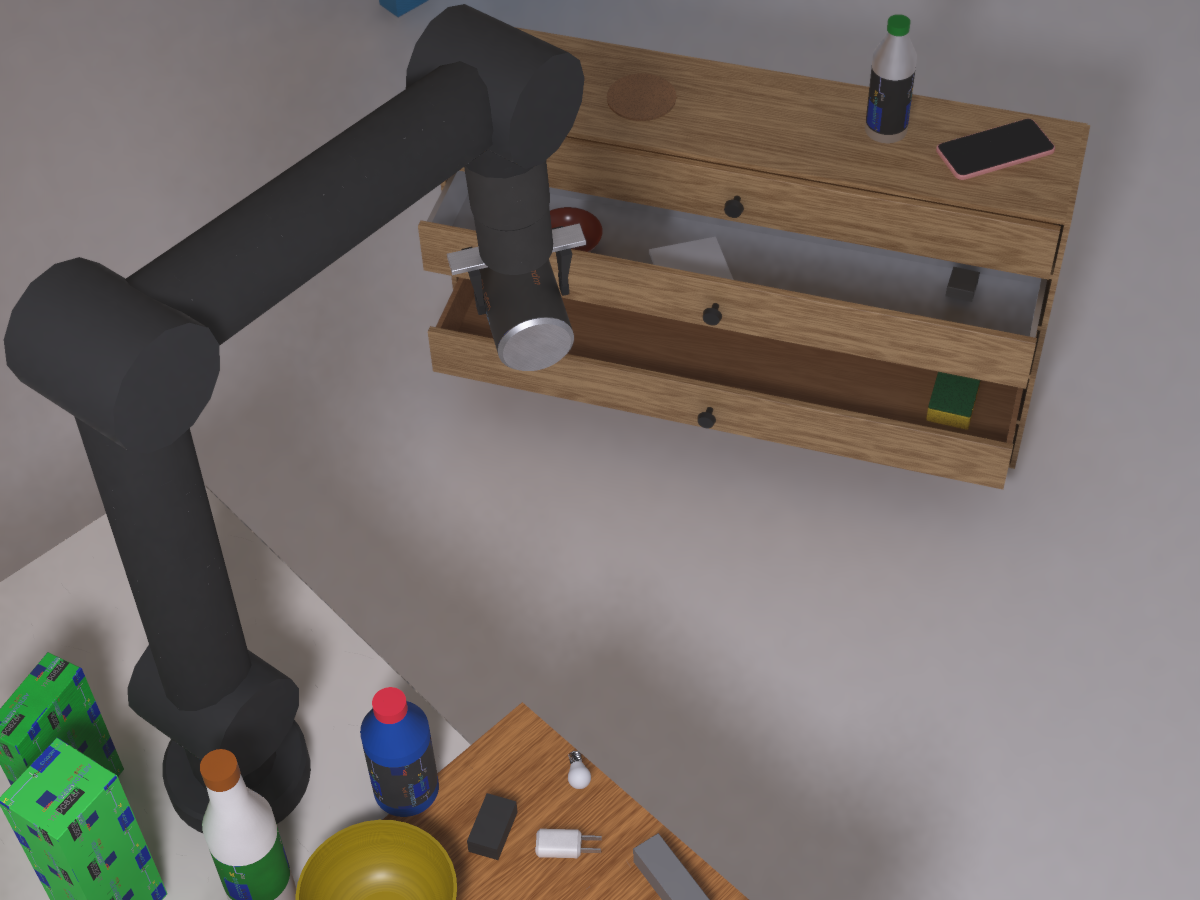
Does the bulb at column 578, row 771 sit beyond the 4m mark from the camera?
[A] No
[B] Yes
[A] No
Which is closest to the camera between the bottle at column 399, row 754 and the surface at column 1134, row 879?
[A] the surface at column 1134, row 879
[B] the bottle at column 399, row 754
[B] the bottle at column 399, row 754
please estimate depth for the can at column 527, row 318
[A] 2.51m
[B] 1.26m
[C] 1.78m
[D] 0.90m
[C] 1.78m
I want to know how far the block at column 492, row 826 is from the camera.
[A] 0.74m
[B] 1.14m
[C] 2.68m
[D] 1.75m
[D] 1.75m
